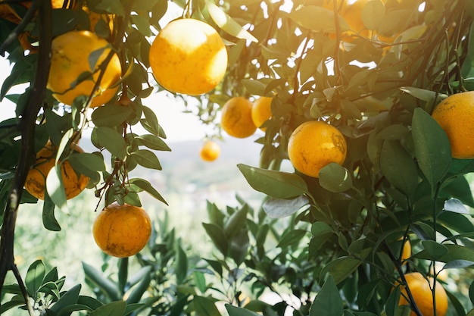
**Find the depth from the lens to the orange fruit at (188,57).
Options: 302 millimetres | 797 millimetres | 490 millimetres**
490 millimetres

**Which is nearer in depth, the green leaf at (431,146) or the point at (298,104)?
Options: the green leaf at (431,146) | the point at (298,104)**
the green leaf at (431,146)

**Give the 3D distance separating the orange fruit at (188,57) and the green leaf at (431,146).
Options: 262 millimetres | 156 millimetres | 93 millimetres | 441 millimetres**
262 millimetres

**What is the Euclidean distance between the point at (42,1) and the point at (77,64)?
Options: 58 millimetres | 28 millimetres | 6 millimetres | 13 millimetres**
58 millimetres

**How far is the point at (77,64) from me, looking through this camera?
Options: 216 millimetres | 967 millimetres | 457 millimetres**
457 millimetres

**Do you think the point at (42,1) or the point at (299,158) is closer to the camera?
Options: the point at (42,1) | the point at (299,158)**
the point at (42,1)

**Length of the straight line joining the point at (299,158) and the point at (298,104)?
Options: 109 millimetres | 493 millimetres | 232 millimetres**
109 millimetres

